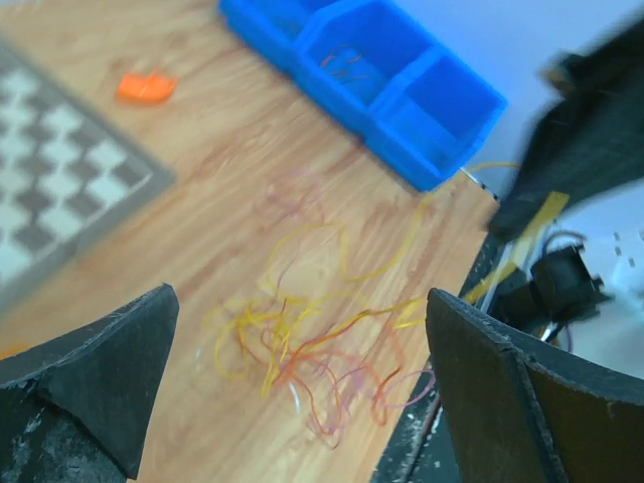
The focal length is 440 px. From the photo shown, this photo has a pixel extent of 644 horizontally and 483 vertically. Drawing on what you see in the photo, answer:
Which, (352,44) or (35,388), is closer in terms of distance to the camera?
(35,388)

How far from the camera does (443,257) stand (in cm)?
66.0

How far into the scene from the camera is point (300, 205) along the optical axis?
1.911 ft

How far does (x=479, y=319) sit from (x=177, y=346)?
35.9cm

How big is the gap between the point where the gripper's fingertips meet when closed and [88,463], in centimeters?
7.9

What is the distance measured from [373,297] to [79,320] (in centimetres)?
33.5

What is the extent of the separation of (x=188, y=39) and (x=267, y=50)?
122 mm

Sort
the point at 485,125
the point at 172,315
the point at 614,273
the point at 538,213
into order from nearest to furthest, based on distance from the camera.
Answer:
the point at 172,315 → the point at 538,213 → the point at 614,273 → the point at 485,125

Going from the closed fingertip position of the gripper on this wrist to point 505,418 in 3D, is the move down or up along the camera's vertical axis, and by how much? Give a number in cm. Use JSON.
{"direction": "down", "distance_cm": 1.9}

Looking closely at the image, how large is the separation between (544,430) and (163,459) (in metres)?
0.36

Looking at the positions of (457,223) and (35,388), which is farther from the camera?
(457,223)

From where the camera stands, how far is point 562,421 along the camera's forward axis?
73 mm

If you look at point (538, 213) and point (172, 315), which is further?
point (538, 213)

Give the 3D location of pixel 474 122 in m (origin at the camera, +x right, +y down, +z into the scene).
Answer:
(0.279, -0.219, 0.812)

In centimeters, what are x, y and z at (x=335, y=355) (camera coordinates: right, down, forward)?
(1.5, 12.8, 48.8)

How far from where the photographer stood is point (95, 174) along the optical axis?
441 millimetres

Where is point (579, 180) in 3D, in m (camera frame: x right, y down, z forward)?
(0.113, -0.027, 0.195)

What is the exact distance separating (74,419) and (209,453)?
1.113ft

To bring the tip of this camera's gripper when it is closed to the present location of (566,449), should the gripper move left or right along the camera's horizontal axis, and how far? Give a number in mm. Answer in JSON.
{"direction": "right", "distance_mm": 48}

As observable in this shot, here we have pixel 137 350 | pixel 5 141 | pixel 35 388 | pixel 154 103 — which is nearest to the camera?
pixel 35 388

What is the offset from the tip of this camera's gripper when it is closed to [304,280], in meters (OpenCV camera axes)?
(-0.014, 0.028, 0.374)

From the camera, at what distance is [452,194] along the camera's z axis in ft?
2.48

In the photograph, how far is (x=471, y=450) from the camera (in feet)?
0.36

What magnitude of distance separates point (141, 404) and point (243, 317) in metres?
0.35

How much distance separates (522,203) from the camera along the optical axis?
20.3 centimetres

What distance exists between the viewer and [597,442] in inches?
2.57

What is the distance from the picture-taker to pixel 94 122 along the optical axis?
475mm
